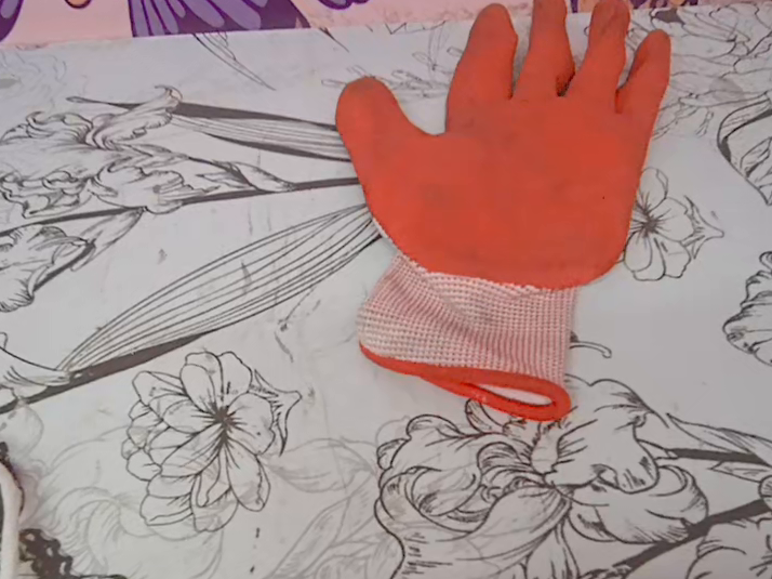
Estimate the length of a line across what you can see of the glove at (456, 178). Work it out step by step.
True size ≈ 10.9 cm
Edges: (348, 149), (628, 224)
Size in the image = √((628 - 348)² + (224 - 149)²) = 290 px
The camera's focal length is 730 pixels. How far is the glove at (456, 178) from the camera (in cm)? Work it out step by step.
Depth = focal length × true size / size in the image = 730 × 10.9 / 290 = 27.4 cm
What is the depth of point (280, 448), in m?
0.22
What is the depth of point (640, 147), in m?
0.28
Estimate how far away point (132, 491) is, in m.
0.22
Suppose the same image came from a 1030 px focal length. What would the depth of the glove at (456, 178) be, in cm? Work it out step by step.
Depth = focal length × true size / size in the image = 1030 × 10.9 / 290 = 38.7 cm
